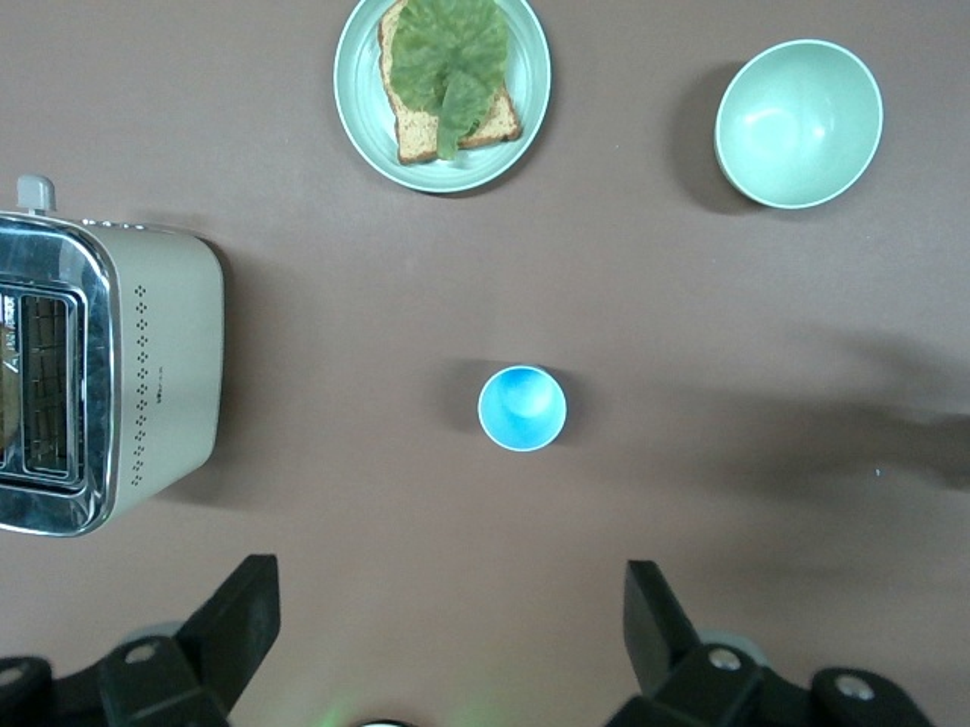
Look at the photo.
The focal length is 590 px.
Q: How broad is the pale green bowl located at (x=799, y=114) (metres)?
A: About 0.133 m
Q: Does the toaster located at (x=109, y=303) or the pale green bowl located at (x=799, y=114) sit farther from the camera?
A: The pale green bowl
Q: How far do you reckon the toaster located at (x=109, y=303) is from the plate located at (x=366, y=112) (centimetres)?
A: About 28.3 cm
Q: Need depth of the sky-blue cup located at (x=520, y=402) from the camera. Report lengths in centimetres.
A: About 59.7 cm
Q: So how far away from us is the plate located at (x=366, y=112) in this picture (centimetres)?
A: About 55.5 cm
